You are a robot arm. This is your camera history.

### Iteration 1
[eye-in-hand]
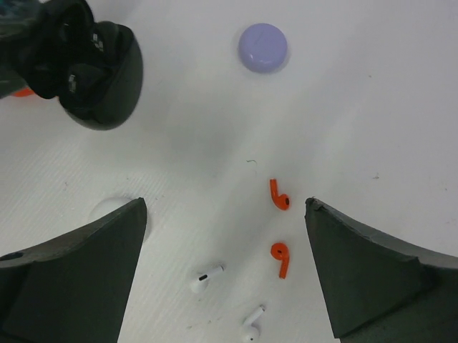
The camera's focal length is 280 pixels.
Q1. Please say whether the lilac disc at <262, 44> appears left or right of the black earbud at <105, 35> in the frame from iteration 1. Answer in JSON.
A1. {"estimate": "right"}


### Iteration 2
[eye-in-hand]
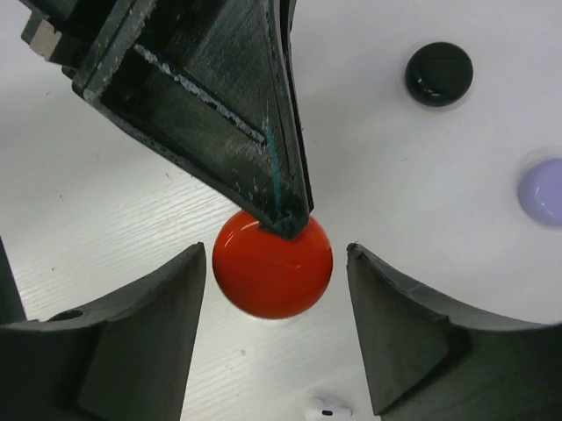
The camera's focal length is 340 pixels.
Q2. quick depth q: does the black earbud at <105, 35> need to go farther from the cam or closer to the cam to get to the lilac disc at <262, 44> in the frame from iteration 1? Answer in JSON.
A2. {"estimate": "farther"}

